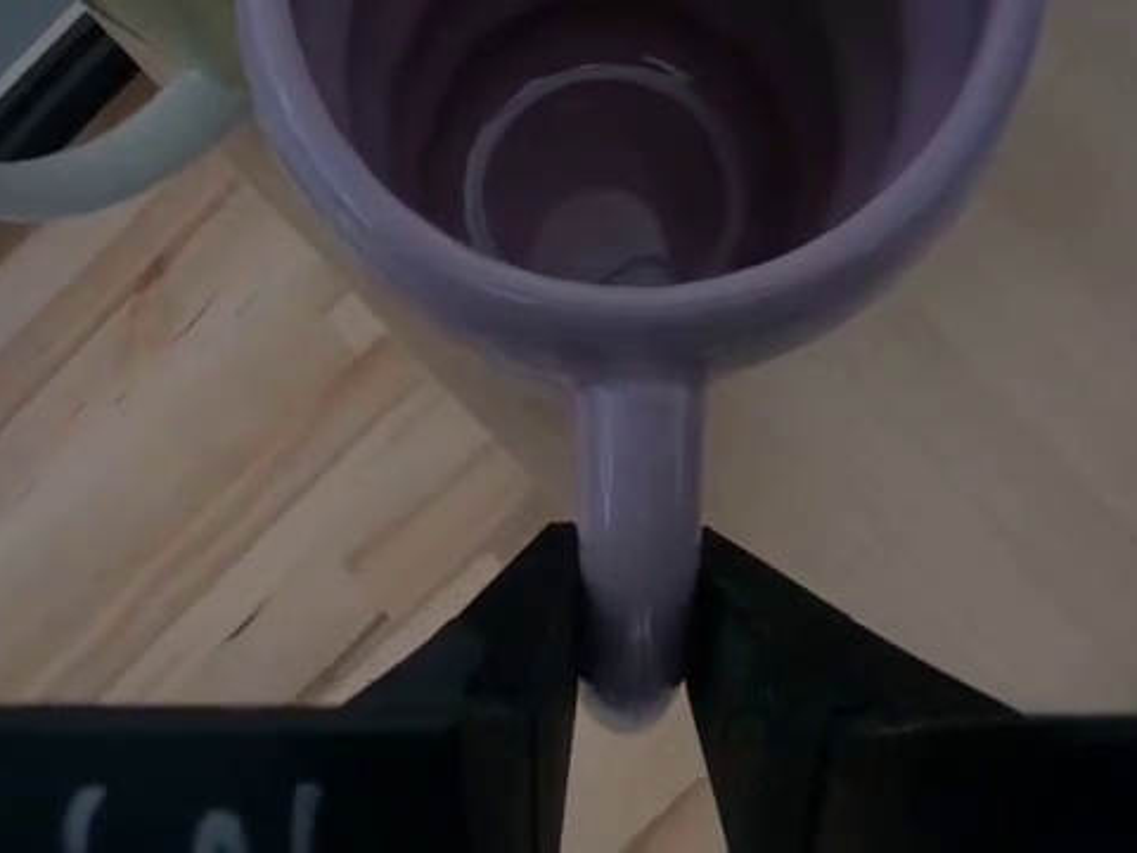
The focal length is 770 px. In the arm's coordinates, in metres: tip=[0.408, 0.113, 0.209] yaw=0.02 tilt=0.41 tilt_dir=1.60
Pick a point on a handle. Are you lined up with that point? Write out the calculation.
Handle: pixel (638, 411)
Where the gripper would land: (638, 568)
Gap right in the picture: about -0.003 m
Gap up in the picture: about 0.020 m
Picture right, in the arm's axes = (cos(yaw), sin(yaw)) = (cos(0.02), sin(0.02)) = (1.000, 0.020)
Picture up, in the arm's axes = (-sin(yaw), cos(yaw)) = (-0.020, 1.000)
Move = gap right * picture right + gap up * picture up = -0.003 * (1.000, 0.020) + 0.020 * (-0.020, 1.000) = (-0.003, 0.020) m
Target = tip + move = (0.408, 0.113) + (-0.003, 0.020) = (0.405, 0.133) m
Distance to move = sqrt((-0.003)^2 + 0.020^2) = 0.02022 m
Lined up (within 0.02 m)? 0.02022 >= 0.02, so no
